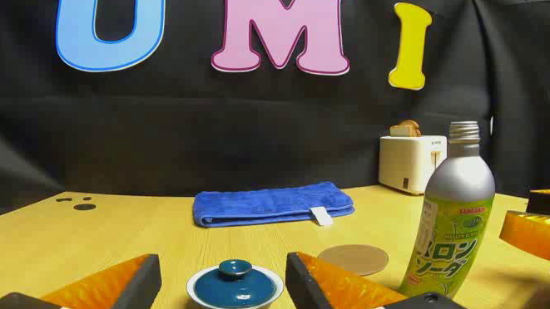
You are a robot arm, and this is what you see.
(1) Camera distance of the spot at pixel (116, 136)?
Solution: 564 mm
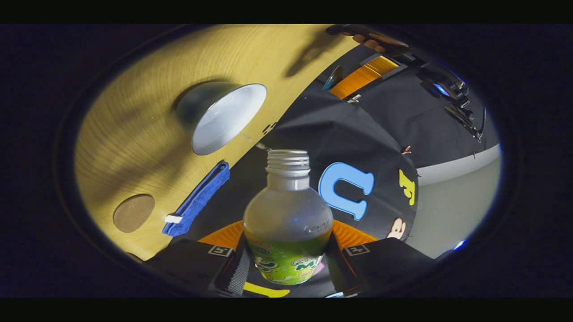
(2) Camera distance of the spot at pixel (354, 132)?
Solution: 576 mm
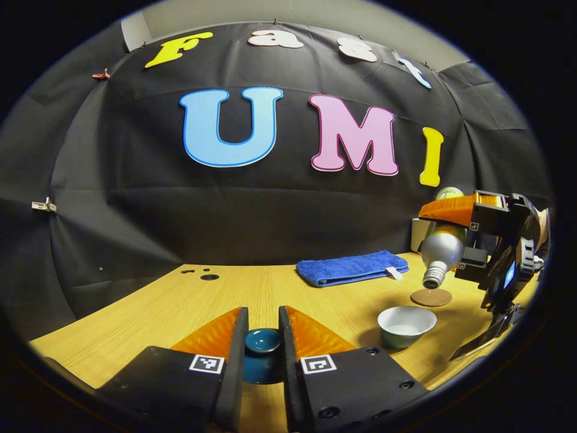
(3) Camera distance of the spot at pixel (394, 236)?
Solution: 733 mm
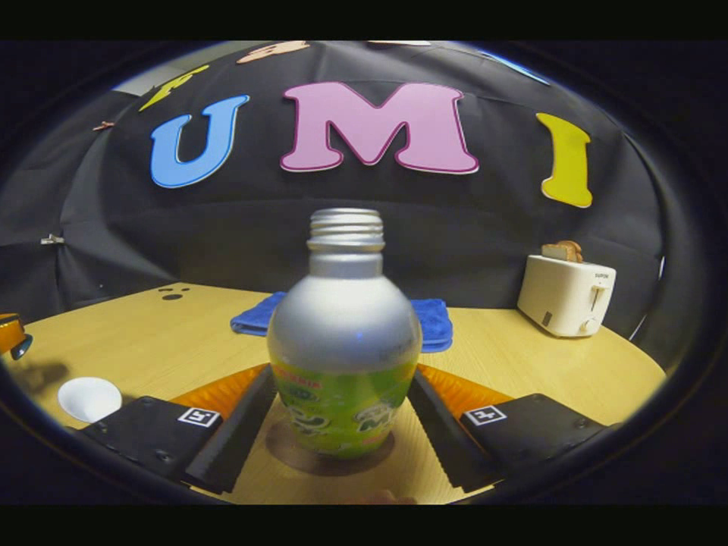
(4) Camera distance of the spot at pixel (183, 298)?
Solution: 463 mm
